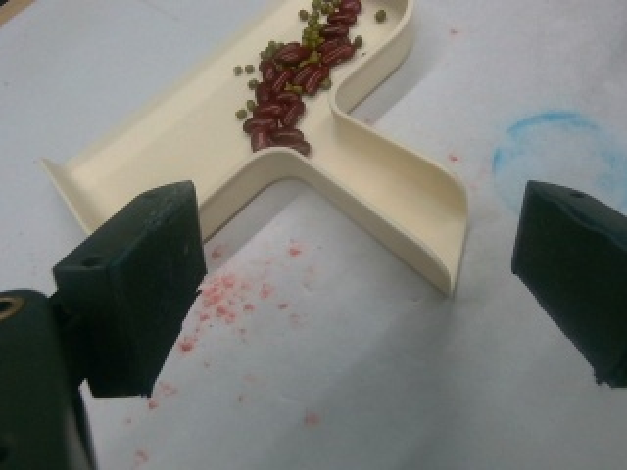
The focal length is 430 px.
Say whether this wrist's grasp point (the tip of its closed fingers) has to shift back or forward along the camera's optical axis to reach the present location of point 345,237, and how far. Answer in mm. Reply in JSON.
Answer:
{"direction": "forward", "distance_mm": 48}

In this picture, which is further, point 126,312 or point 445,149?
point 445,149

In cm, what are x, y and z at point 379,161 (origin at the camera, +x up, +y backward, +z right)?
(2.9, -16.5, 2.6)

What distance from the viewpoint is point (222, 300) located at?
0.159 meters

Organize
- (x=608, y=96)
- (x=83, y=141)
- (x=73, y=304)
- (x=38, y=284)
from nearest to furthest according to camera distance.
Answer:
(x=73, y=304)
(x=608, y=96)
(x=38, y=284)
(x=83, y=141)

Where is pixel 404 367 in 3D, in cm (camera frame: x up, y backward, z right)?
(-4.0, -12.7, 2.8)

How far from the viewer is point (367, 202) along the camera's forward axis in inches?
5.75

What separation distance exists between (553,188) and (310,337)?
86 millimetres

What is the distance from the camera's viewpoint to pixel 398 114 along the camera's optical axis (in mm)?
176

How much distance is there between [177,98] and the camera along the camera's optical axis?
226 millimetres

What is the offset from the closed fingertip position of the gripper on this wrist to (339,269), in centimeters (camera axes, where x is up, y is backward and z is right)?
(-1.7, -4.3, -0.1)

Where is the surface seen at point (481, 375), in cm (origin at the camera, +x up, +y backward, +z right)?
(-4.0, -12.0, 4.8)

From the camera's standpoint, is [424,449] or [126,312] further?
[424,449]

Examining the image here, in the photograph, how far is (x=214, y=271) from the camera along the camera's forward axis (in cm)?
16.6

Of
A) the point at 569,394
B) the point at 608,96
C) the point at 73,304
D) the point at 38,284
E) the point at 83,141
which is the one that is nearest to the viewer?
the point at 73,304

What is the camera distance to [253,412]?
135 millimetres

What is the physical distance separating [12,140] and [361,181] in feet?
0.701

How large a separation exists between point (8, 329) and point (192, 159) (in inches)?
5.69

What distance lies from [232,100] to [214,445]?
15.4 centimetres

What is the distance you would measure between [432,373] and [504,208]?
0.061 m

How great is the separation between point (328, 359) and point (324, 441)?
0.024 meters

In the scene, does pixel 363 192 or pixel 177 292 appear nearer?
pixel 177 292

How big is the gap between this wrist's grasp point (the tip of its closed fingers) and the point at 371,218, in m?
0.040

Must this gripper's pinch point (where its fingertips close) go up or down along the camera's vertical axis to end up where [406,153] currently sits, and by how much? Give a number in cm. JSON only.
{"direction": "up", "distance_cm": 2.5}

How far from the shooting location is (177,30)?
26.1cm

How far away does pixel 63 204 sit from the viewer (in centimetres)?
21.2

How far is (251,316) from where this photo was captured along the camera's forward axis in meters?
0.152
